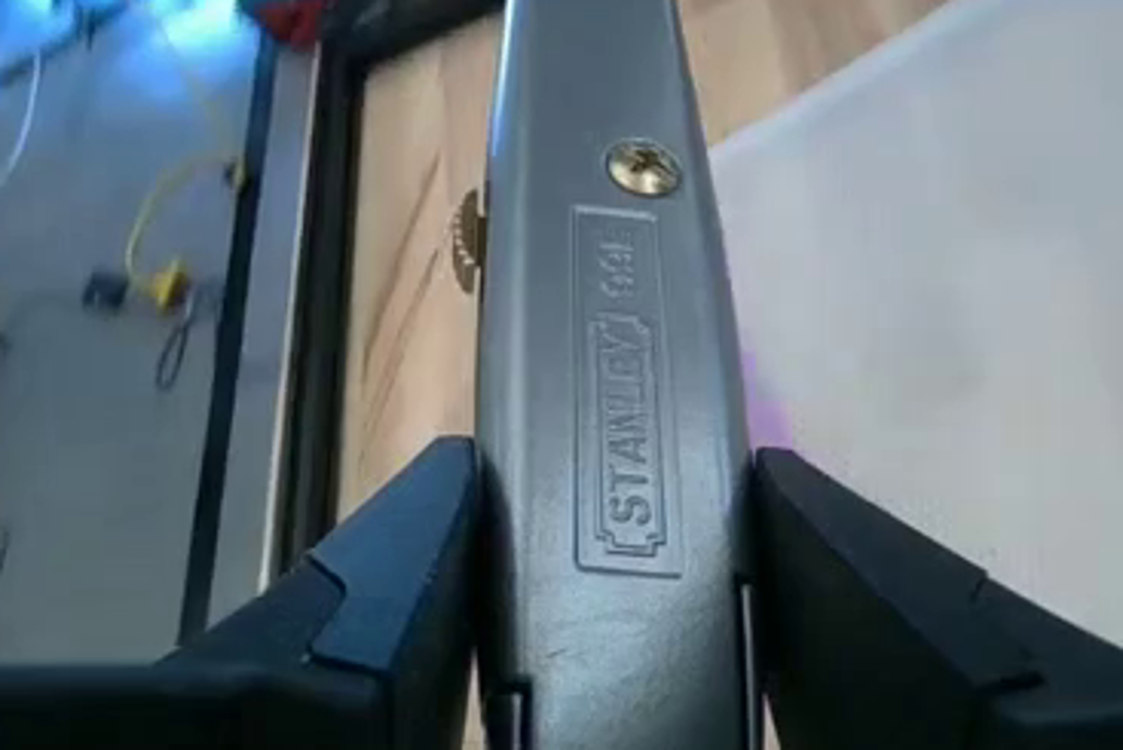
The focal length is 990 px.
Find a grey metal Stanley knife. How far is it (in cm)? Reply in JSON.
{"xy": [622, 708], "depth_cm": 8.7}
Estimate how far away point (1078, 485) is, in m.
0.294
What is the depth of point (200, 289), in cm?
225.4
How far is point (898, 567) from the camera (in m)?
0.075
